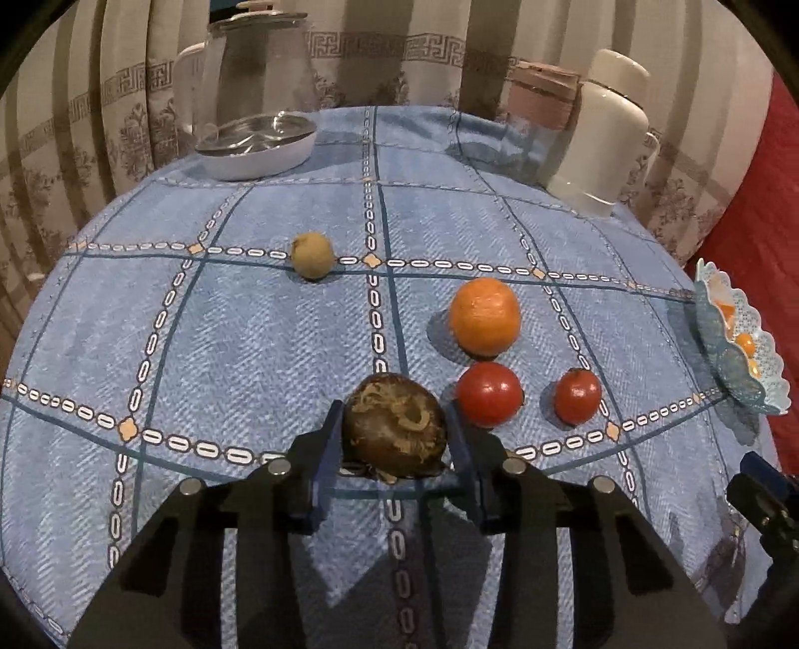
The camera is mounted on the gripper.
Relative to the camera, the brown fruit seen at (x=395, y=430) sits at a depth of 10.5cm.
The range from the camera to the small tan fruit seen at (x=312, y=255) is 17.1cm.
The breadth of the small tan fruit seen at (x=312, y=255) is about 2.6cm.
